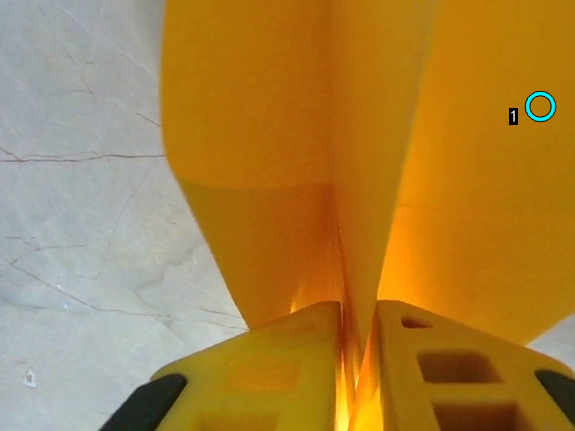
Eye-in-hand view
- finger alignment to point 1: Right by 3.6 cm and up by 4.2 cm
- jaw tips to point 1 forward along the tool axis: 1.7 cm
